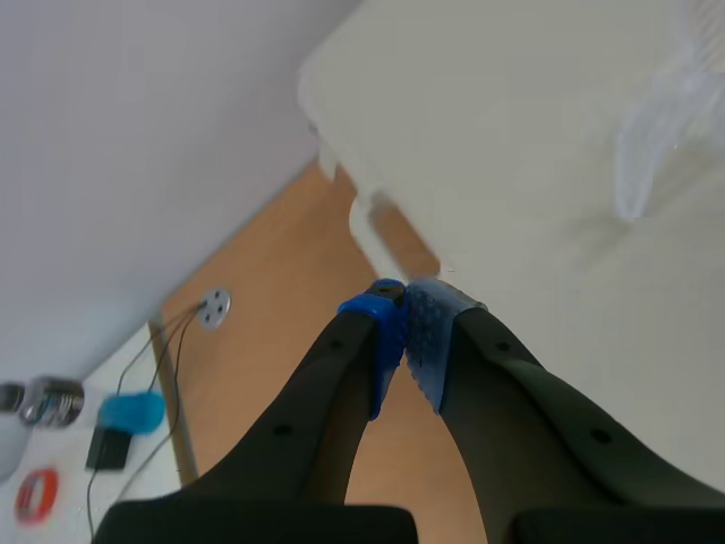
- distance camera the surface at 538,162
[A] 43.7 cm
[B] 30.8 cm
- B
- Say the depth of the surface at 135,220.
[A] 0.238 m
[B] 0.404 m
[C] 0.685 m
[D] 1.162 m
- C
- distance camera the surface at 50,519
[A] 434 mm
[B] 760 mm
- B
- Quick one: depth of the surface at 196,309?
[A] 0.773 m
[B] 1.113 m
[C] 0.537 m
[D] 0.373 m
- A
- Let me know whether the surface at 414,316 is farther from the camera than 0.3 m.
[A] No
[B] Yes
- A
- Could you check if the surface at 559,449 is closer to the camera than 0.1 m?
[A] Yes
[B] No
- A
